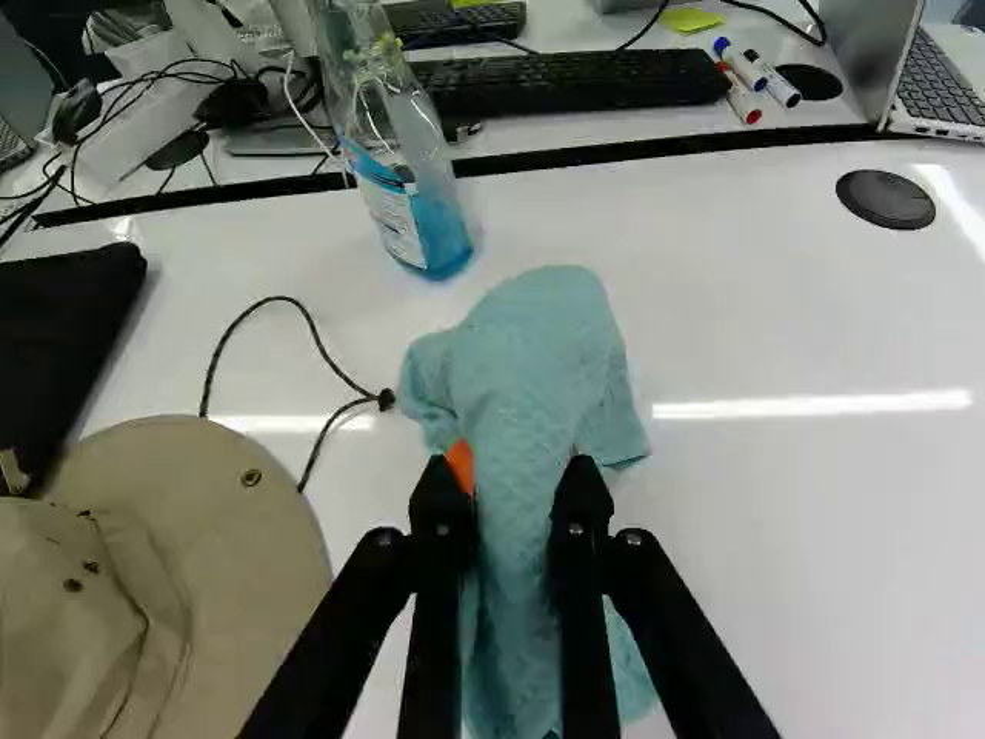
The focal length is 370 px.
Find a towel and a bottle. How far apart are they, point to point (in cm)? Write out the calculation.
Towel: pixel (525, 381), depth ≈ 12.3 cm
Bottle: pixel (385, 119), depth ≈ 24.2 cm
Difference across the image ≈ 19.4 cm
Depth difference = 24.2 - 12.3 = 11.9 cm
Straight-line distance = √(difference across the image² + depth difference²) = √(19.4² + 11.9²) = 22.8 cm
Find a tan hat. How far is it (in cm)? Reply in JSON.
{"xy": [165, 573], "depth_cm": 23.1}
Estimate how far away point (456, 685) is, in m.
0.087
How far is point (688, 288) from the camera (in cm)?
32.0
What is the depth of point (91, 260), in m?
0.344
